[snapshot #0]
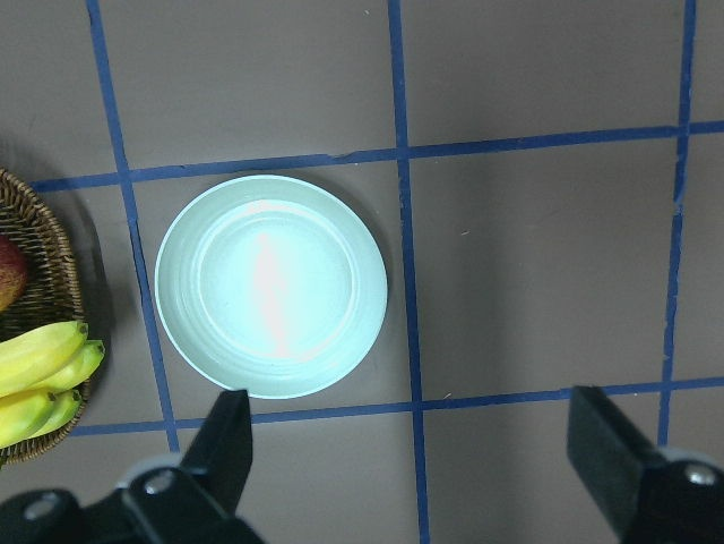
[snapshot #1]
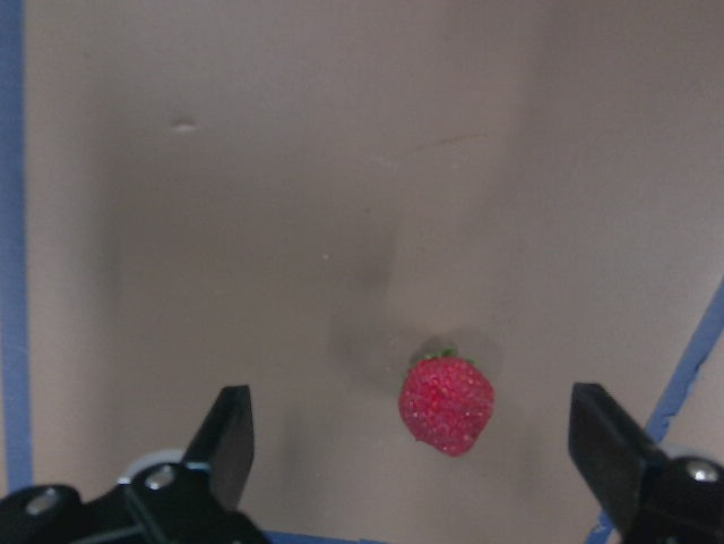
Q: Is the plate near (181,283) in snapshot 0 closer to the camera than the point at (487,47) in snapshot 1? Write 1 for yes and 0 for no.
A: 0
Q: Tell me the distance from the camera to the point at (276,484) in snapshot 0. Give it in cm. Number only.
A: 52.7
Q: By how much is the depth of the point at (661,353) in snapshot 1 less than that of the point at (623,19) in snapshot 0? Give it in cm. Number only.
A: 23.5
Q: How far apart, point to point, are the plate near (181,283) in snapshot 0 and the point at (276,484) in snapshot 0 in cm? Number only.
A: 22.4
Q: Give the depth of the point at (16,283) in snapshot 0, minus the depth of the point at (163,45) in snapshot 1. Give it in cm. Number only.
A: 28.7
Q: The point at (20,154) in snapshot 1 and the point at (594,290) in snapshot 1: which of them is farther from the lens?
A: point at (594,290) in snapshot 1
